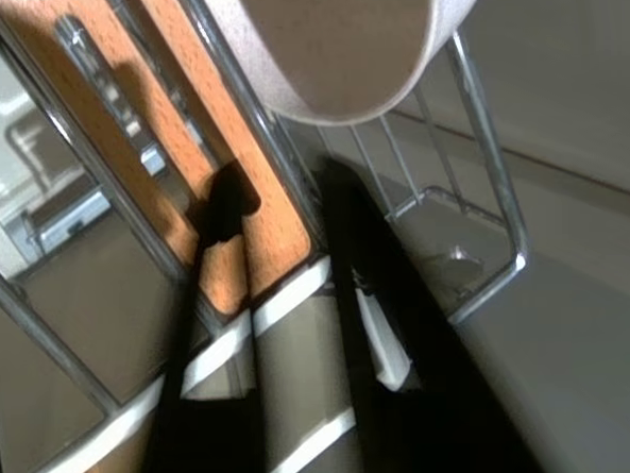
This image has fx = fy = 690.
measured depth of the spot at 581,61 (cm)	39
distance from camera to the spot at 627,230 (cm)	46
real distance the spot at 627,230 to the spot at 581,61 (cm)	12
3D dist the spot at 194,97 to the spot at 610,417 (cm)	23
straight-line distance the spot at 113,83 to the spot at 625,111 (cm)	29
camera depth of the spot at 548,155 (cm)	47
